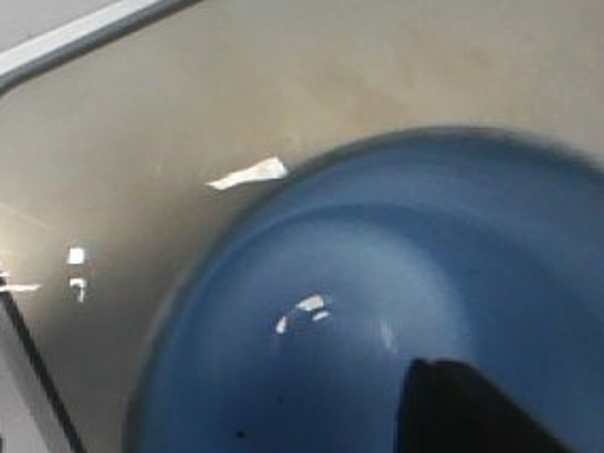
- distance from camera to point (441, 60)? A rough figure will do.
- approx. 20 cm
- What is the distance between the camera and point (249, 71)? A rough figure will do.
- approx. 20 cm
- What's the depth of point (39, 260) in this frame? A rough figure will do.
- approx. 19 cm
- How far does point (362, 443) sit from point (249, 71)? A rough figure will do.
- approx. 7 cm
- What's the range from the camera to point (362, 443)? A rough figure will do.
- approx. 19 cm
